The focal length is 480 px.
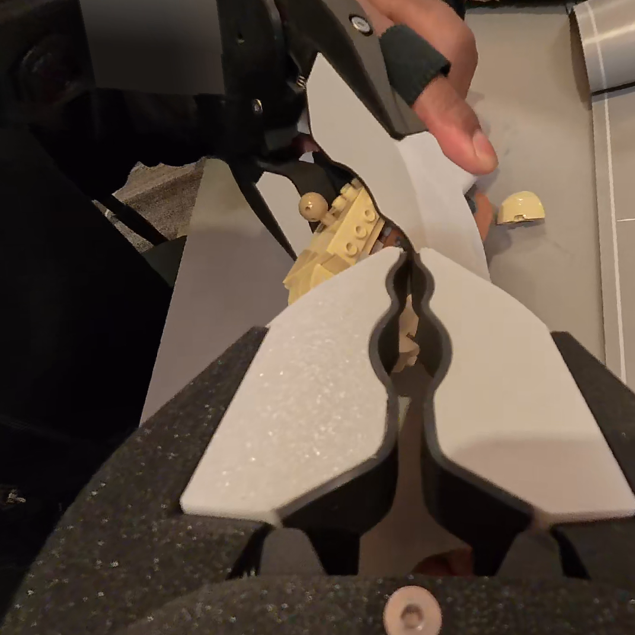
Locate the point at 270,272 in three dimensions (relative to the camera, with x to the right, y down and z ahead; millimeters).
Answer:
(-24, -28, 292)

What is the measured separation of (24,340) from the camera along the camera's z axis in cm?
27.2

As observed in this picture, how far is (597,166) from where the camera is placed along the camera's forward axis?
0.656 ft

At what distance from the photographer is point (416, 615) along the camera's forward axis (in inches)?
2.09

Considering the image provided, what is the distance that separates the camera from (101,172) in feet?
1.302

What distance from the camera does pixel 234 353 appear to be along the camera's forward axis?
95 millimetres

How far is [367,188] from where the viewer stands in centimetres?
15.9

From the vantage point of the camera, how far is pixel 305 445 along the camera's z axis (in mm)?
75

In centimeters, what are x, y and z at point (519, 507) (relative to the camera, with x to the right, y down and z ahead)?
(2.8, 2.6, 6.2)

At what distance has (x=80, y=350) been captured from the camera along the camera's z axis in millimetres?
297

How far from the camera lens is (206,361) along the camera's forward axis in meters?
0.280

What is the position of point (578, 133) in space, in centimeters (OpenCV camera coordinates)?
(13.5, -9.5, 21.8)
